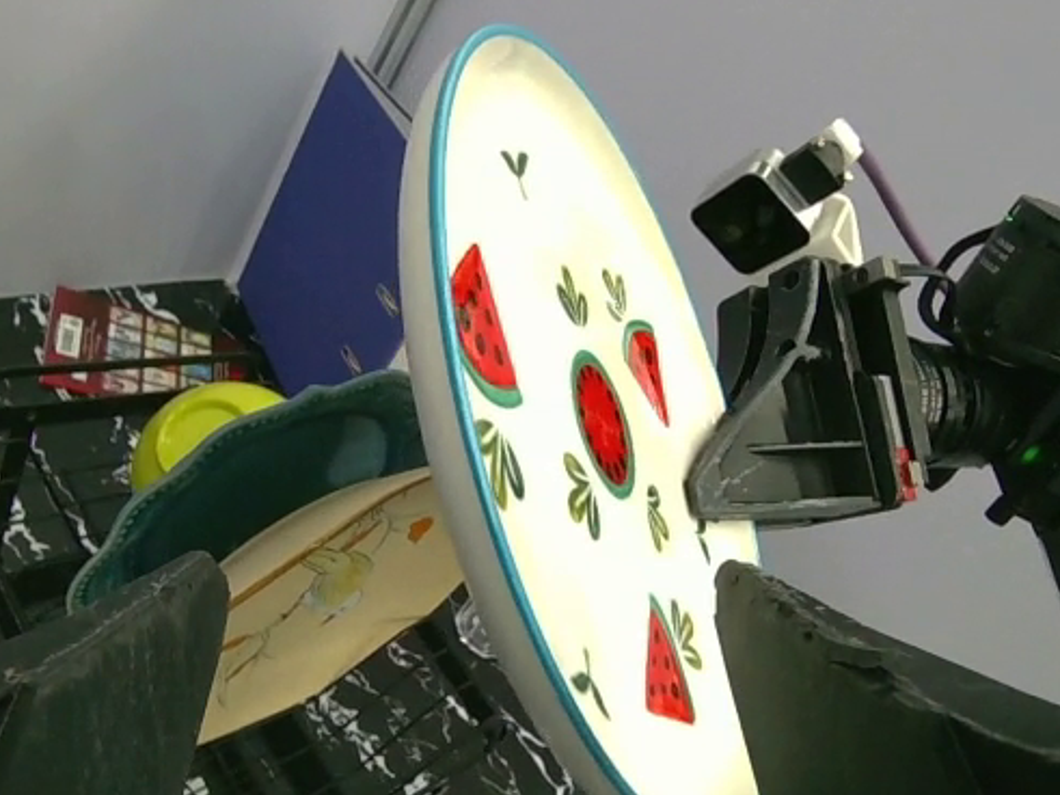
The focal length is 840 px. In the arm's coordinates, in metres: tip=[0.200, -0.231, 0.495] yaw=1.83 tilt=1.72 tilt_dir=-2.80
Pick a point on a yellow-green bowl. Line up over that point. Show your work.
Yellow-green bowl: pixel (206, 409)
Spot straight below the gripper: (473, 570)
Offset right in the picture ≈ -0.045 m
Offset up in the picture ≈ 0.260 m
Picture right, in the arm's axes = (cos(yaw), sin(yaw)) = (cos(1.83), sin(1.83)) = (-0.256, 0.967)
Picture up, in the arm's axes = (-sin(yaw), cos(yaw)) = (-0.967, -0.256)
Move = offset right × picture right + offset up × picture up = -0.045 × (-0.256, 0.967) + 0.260 × (-0.967, -0.256) = (-0.240, -0.110) m
Goal = tip + move = (0.200, -0.231) + (-0.240, -0.110) = (-0.040, -0.341) m
Distance to move = √((-0.240)² + (-0.110)²) = 0.264 m
Lined up already (within 0.02 m)? 0.264 ≥ 0.02, so no
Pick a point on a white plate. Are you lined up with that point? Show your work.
White plate: pixel (590, 562)
Spot straight below the gripper: (473, 570)
Offset right in the picture ≈ 0.040 m
Offset up in the picture ≈ 0.034 m
Picture right, in the arm's axes = (cos(yaw), sin(yaw)) = (cos(1.83), sin(1.83)) = (-0.256, 0.967)
Picture up, in the arm's axes = (-sin(yaw), cos(yaw)) = (-0.967, -0.256)
Move = offset right × picture right + offset up × picture up = 0.040 × (-0.256, 0.967) + 0.034 × (-0.967, -0.256) = (-0.043, 0.030) m
Goal = tip + move = (0.200, -0.231) + (-0.043, 0.030) = (0.157, -0.201) m
Distance to move = √((-0.043)² + 0.030²) = 0.052 m
Lined up (within 0.02 m)? 0.052 ≥ 0.02, so no
